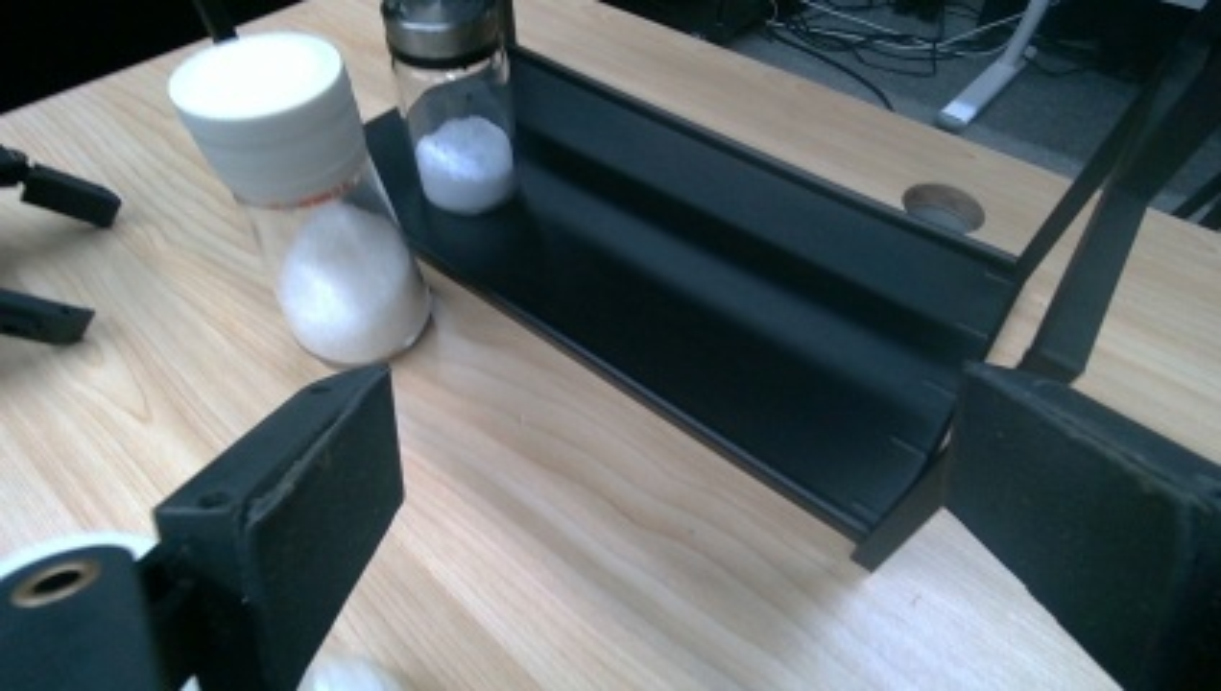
Width across the white lid @ (260, 90), please.
[A] 111 millimetres
[B] 52 millimetres
[C] 25 millimetres
[D] 12 millimetres
-> B
What depth would a depth sensor at the camera report for the white lid @ (260, 90)?
[A] 50 millimetres
[B] 205 millimetres
[C] 101 millimetres
-> B
Tell me the distance between the camera and the smaller jar @ (442, 33).
[A] 583 millimetres
[B] 282 millimetres
-> B
